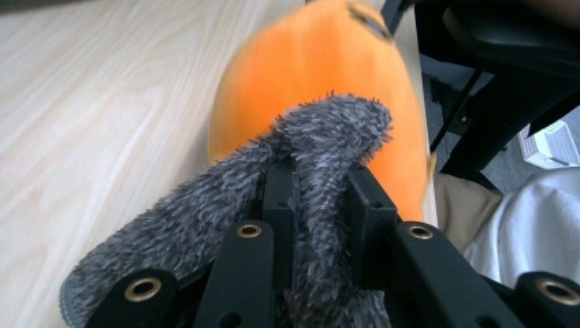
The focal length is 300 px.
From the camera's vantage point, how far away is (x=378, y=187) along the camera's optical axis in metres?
0.085

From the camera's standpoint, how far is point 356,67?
132 mm

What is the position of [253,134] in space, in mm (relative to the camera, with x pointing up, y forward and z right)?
(11, 112, -14)

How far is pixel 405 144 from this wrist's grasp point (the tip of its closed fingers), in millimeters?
40

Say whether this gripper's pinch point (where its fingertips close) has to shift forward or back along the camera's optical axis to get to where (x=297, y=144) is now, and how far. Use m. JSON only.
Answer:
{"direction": "back", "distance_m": 0.019}

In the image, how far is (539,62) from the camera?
31.5 centimetres

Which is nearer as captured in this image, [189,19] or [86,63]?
[86,63]

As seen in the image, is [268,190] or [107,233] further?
[107,233]

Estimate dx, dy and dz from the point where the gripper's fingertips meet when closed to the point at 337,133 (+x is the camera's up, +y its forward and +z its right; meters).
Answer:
(0.017, -0.019, 0.005)

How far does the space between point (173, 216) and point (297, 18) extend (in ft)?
0.357

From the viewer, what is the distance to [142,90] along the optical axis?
0.746 ft

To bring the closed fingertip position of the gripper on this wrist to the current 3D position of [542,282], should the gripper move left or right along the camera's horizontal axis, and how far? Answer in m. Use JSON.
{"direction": "right", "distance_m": 0.040}

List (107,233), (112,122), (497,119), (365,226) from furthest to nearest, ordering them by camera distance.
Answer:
(497,119), (112,122), (107,233), (365,226)

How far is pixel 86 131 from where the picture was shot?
19.9 cm

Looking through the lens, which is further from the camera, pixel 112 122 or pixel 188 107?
pixel 188 107

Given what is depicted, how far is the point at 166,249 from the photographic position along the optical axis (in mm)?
88

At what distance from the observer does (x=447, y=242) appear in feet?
0.220

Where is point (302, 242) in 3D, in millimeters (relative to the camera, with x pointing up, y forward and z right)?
(-22, 83, 4)

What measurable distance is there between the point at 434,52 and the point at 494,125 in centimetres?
90.5

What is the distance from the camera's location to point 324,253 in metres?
0.080

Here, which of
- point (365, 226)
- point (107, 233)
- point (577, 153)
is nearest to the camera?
point (365, 226)

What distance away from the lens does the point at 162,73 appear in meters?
0.241

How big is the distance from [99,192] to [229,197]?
129mm

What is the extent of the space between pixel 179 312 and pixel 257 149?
0.053 meters

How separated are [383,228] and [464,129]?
145.4 cm

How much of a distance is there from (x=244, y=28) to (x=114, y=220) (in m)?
0.219

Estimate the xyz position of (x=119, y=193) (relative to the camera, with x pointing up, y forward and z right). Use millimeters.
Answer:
(-18, 182, -105)
